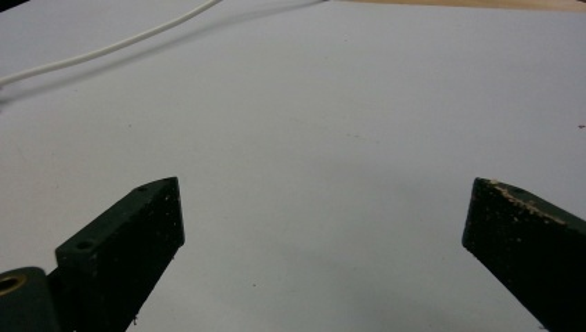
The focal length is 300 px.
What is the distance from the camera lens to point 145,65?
302 millimetres

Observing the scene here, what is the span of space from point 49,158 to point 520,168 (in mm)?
313

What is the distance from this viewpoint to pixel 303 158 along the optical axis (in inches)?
7.60

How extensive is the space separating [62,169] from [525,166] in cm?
29.8

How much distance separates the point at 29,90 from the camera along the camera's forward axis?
291 mm

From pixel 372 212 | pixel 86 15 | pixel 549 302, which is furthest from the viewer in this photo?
pixel 86 15

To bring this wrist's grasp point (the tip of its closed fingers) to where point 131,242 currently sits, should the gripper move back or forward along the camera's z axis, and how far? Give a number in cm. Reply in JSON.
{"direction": "back", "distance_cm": 4.5}

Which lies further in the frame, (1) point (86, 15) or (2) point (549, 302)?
(1) point (86, 15)

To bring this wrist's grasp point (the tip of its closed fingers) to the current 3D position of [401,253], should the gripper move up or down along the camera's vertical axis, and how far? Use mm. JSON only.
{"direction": "down", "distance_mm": 36}

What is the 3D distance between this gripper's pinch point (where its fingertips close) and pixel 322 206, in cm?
5.8

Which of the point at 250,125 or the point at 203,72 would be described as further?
the point at 203,72

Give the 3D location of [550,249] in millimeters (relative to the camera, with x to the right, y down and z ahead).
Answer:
(58, 19, 67)

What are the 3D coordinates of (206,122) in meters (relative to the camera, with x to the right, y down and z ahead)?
(-0.065, -0.033, 0.229)

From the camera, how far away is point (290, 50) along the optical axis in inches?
11.45

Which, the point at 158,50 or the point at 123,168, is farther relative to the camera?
the point at 158,50

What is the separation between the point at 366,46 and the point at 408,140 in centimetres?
12.9

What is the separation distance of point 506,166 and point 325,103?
12.4 centimetres

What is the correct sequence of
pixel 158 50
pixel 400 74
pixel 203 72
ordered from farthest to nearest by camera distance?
pixel 158 50 > pixel 203 72 > pixel 400 74

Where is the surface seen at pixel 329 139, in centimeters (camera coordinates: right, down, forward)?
(2.5, -1.8, 20.3)

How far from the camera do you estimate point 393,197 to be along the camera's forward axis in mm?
167

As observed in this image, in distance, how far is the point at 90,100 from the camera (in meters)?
0.27

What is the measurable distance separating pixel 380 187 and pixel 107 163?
0.606ft

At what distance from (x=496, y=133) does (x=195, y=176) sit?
19.4cm

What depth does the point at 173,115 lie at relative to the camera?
0.785 ft

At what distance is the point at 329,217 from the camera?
16.2cm

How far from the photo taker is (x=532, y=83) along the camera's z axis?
21.9 centimetres

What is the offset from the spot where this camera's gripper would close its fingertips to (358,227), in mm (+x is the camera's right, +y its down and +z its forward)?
(26, 26, 45)
